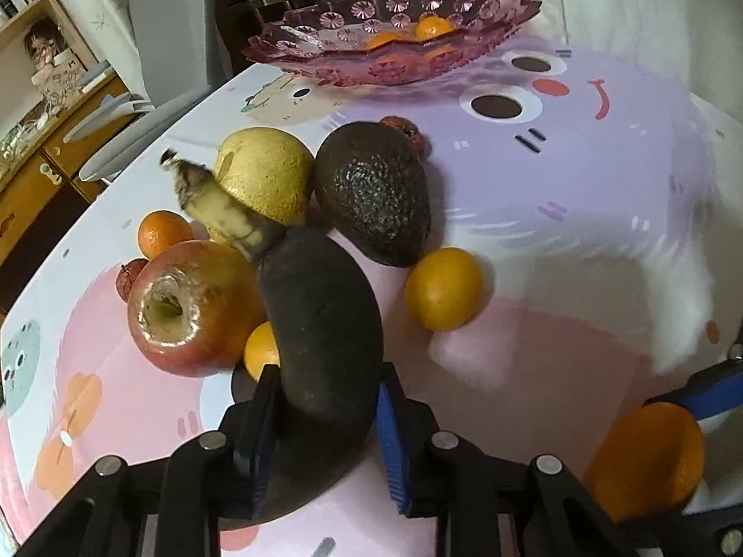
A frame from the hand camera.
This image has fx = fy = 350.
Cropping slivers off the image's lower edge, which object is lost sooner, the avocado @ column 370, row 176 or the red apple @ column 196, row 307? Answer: the red apple
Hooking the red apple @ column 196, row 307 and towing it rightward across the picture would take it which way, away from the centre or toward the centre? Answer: toward the centre
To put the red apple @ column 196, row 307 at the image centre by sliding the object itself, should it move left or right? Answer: right
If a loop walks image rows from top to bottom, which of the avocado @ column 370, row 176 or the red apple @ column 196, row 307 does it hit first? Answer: the avocado
